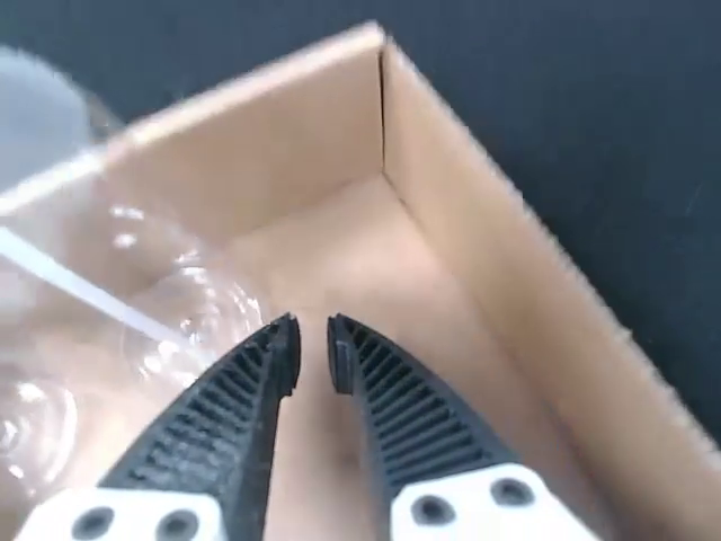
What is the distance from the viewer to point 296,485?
0.477 ft

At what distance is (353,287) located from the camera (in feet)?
0.533

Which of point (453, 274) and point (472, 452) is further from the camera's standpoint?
point (453, 274)

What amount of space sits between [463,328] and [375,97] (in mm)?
72

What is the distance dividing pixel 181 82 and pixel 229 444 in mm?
145

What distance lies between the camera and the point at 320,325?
0.160 m

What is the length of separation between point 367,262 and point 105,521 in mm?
106

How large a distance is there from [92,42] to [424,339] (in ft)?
0.548

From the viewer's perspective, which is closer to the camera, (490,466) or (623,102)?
(490,466)

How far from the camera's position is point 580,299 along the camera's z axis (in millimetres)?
101

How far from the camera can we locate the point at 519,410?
0.145 metres

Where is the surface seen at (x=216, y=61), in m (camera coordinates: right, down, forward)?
(-0.051, -0.075, 0.190)

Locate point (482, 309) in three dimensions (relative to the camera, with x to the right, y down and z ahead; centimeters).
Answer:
(3.9, 1.3, 15.3)

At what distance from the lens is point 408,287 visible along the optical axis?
16.1 centimetres

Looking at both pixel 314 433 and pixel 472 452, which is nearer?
pixel 472 452

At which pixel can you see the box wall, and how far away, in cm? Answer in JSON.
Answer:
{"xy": [260, 135], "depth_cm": 13.7}

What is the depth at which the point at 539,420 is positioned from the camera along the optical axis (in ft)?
0.469

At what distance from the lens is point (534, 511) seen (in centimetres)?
7.5

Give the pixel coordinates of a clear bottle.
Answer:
[68,339]
